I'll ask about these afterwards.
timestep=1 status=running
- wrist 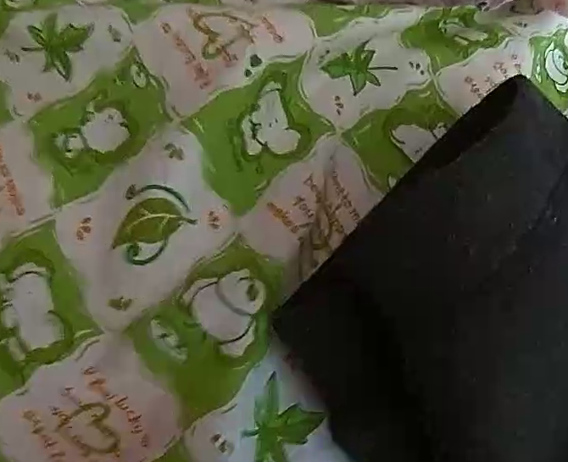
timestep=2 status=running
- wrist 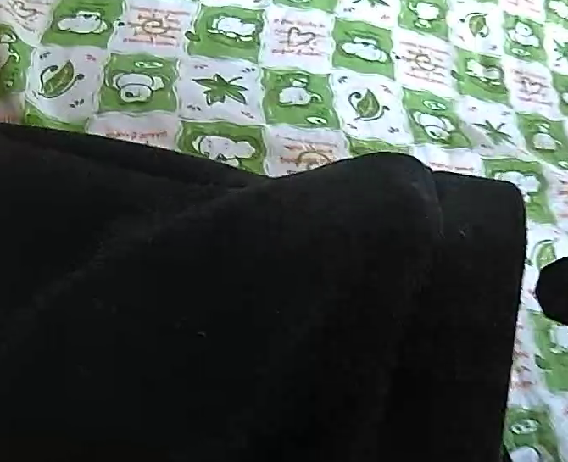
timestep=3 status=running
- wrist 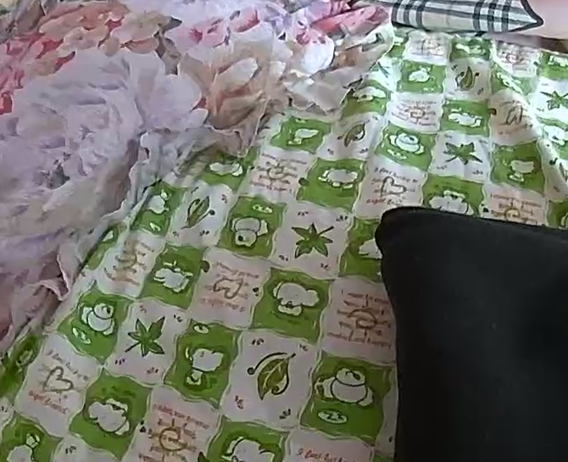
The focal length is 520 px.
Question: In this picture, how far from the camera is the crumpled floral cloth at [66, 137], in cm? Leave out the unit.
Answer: 32.9

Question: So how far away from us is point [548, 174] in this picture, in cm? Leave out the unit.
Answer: 31.7

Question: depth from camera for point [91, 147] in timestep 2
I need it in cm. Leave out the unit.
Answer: 16.6

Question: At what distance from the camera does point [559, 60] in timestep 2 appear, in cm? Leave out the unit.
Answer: 34.8

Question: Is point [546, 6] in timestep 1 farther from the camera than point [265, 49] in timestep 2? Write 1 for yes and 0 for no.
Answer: 0

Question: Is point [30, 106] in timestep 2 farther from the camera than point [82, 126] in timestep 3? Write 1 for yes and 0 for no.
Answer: 0

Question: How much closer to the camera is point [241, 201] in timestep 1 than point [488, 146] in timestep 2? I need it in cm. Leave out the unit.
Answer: 13.0

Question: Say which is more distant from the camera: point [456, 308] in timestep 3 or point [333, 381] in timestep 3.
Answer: point [333, 381] in timestep 3

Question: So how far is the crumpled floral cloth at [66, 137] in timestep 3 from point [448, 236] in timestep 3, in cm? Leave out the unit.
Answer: 25.1

